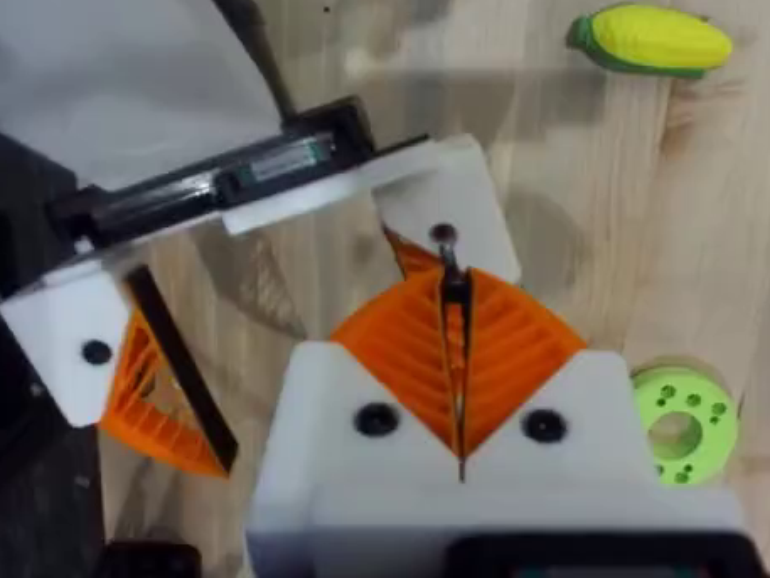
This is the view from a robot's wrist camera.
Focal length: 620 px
**Question:** Along whichever side is longest, how long is the yellow vegetable? Measure in inches. Just the number.
**Answer:** 3.5

**Question:** Between the thin dark screw and the yellow vegetable, which is at greater depth?
**Answer:** yellow vegetable

**Question:** I need the width of the yellow vegetable. Measure in inches. Just the number.
**Answer:** 1.4

